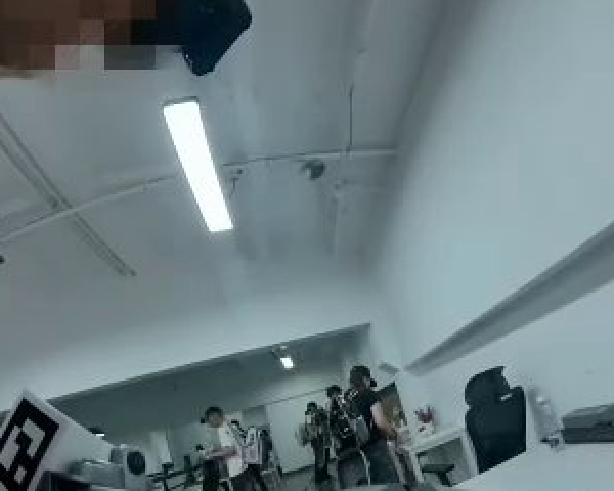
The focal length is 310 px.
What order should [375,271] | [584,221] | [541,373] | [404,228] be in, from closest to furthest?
[584,221] < [541,373] < [404,228] < [375,271]

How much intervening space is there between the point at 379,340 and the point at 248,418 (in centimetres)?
305.7

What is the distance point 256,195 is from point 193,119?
1.241 metres

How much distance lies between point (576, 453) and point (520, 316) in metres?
0.877

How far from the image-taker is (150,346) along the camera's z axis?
135.44 inches

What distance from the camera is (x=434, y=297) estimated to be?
7.032ft

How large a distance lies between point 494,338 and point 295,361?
440.9 centimetres

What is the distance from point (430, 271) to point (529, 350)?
974 millimetres

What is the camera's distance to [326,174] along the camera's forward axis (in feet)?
9.362

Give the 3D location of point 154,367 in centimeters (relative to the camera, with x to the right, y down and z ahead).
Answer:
(-175.9, 123.4, 333.2)

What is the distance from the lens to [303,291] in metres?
3.759

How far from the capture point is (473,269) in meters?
1.599

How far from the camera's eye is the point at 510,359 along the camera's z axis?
1485mm

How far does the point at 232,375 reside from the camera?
5.343 metres

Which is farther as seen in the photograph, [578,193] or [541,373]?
[541,373]

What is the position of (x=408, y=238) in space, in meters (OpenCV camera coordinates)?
(0.827, -0.082, 2.530)

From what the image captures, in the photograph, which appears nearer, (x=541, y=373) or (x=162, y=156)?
(x=541, y=373)

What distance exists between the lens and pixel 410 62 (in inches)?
73.81

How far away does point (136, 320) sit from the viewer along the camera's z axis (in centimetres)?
358.4

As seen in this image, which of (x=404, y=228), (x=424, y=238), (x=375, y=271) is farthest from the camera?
(x=375, y=271)

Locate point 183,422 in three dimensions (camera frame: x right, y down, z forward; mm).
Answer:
(-2349, 2890, 4983)

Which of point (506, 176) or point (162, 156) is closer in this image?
point (506, 176)

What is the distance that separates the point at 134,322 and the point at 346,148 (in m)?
2.999
